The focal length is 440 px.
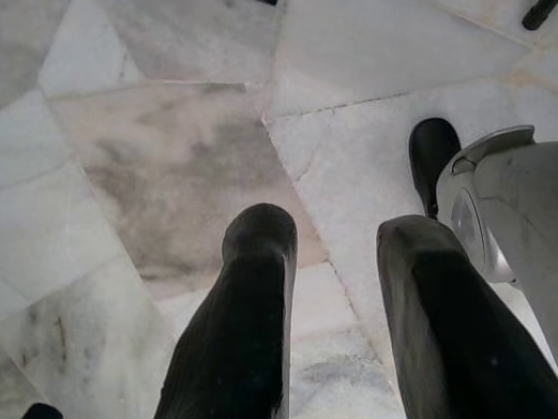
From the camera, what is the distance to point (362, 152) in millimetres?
613

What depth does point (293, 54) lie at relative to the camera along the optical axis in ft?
1.99

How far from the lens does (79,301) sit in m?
0.78

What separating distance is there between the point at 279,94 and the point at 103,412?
25.87 inches

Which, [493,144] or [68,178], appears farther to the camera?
[68,178]

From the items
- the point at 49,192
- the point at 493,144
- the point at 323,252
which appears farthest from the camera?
the point at 49,192

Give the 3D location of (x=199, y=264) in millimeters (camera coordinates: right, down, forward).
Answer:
(-125, 87, 703)

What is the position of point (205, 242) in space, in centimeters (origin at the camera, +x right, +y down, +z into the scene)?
(-11.5, 5.2, 69.4)

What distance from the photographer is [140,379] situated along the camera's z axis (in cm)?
78.2

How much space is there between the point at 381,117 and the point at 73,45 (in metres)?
0.47

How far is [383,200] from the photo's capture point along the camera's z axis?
2.027ft

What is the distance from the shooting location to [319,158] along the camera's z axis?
62.8 cm

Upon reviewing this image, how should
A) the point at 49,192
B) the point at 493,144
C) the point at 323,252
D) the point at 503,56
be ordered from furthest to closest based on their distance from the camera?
the point at 49,192
the point at 323,252
the point at 503,56
the point at 493,144

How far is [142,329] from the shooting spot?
0.76m

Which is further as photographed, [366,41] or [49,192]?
[49,192]

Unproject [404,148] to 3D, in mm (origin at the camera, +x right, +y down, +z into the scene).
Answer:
(174, -84, 599)

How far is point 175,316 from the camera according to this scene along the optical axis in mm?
734

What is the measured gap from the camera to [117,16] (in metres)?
0.65

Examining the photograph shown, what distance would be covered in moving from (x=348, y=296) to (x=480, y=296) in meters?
0.60

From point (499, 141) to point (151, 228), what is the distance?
550 mm

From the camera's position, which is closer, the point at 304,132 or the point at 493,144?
the point at 493,144

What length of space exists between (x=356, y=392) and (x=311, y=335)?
0.12 meters

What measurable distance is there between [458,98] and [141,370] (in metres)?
0.68
